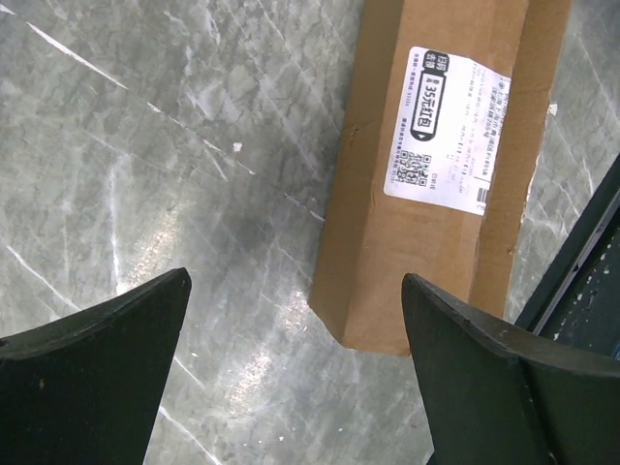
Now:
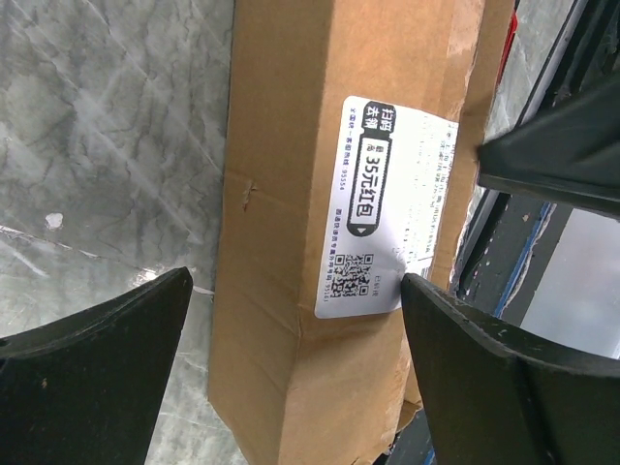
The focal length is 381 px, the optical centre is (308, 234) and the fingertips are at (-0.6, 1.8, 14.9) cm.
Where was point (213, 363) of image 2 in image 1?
[317, 272]
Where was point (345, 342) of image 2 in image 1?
[407, 220]
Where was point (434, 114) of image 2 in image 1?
[483, 65]
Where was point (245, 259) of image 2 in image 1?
[346, 177]
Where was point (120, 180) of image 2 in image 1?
[276, 129]
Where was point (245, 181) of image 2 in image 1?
[352, 128]
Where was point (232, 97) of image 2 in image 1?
[352, 83]
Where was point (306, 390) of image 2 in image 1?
[373, 251]
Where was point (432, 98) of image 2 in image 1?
[480, 52]
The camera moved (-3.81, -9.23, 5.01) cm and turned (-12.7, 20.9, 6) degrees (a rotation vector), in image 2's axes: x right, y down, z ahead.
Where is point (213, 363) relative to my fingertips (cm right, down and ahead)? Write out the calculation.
In image 1: (317, 272)
Lens distortion: small
Corrected for the turn = (317, 272) rotated by (12.7, -20.9, -6) degrees = (172, 193)
Shift in y = 193 − 363 = -170 px
Pixels from centre = 193 − 234 = -41 px
Depth = (focal length × move down − pixels from centre × move ahead) ÷ shift = (381 × (-9.23) − (-41) × 5.01) ÷ (-170) = (-3516.63 − (-205.41)) ÷ (-170) = -3311.22 ÷ (-170) = 19.5 cm
Right of the camera = (x − centre x) × depth ÷ focal length = (213 − 308) × 19.5 ÷ 381 = -4.9 cm
Down from the camera = (y − centre y) × depth ÷ focal length = (363 − 234) × 19.5 ÷ 381 = 6.6 cm
From the fingertips = (right, down, depth) − fingertips = (-4.9, 6.6, 19.5) − (-0.6, 1.8, 14.9) = (-4.3, 4.8, 4.6) cm
Would closing now pinch that exact spot? no
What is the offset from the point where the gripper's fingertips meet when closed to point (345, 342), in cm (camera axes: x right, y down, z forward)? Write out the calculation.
In image 1: (407, 220)
Lens distortion: small
Corrected for the turn = (407, 220) rotated by (12.7, -20.9, -6) degrees = (260, 131)
Shift in y = 131 − 342 = -211 px
Pixels from centre = 131 − 234 = -103 px
Depth = (focal length × move down − pixels from centre × move ahead) ÷ shift = (381 × (-9.23) − (-103) × 5.01) ÷ (-211) = (-3516.63 − (-516.03)) ÷ (-211) = -3000.6 ÷ (-211) = 14.2 cm
Right of the camera = (x − centre x) × depth ÷ focal length = (345 − 308) × 14.2 ÷ 381 = 1.4 cm
Down from the camera = (y − centre y) × depth ÷ focal length = (342 − 234) × 14.2 ÷ 381 = 4.0 cm
From the fingertips = (right, down, depth) − fingertips = (1.4, 4.0, 14.2) − (-0.6, 1.8, 14.9) = (2.0, 2.2, -0.7) cm
Would closing now pinch that exact spot? yes
